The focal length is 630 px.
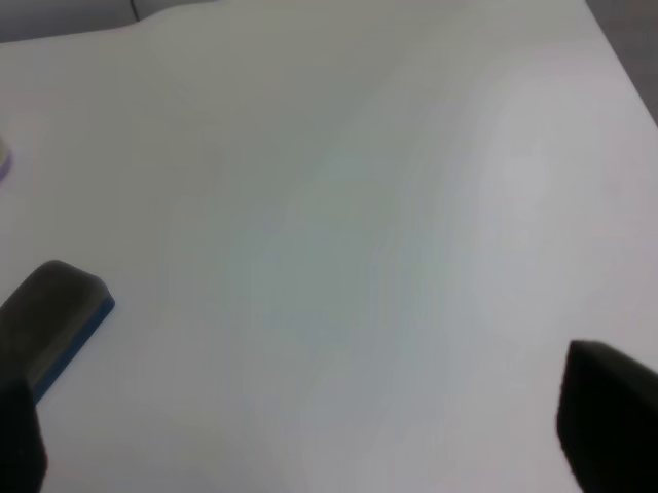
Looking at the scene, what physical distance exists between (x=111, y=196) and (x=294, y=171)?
0.472ft

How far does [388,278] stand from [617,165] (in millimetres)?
201

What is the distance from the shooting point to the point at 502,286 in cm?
43.0

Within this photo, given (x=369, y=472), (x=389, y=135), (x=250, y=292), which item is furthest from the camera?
(x=389, y=135)

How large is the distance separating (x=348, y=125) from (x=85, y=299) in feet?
0.808

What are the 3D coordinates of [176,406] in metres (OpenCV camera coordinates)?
(-0.099, 0.092, 0.396)

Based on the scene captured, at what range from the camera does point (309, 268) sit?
44.7cm

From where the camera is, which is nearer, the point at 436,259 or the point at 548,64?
the point at 436,259

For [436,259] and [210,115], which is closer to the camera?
[436,259]

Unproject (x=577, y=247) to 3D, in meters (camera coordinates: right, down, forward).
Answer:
(0.169, -0.009, 0.444)

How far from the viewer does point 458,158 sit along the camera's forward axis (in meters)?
0.497

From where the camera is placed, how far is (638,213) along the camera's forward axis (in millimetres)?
457

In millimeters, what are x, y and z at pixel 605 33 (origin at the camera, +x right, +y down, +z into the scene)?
(258, -217, 610)

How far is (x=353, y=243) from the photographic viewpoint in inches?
18.00

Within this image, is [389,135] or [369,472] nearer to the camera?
[369,472]

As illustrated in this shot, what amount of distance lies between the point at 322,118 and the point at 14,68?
0.979ft

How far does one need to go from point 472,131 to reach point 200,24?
0.943ft

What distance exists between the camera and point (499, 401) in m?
0.385

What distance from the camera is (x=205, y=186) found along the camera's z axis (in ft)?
1.627

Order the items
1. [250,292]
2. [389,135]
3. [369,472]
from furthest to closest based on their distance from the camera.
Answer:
[389,135] > [250,292] > [369,472]

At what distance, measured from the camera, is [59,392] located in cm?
40.6

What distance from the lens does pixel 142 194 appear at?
49.5 centimetres

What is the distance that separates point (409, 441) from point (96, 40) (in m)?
0.477
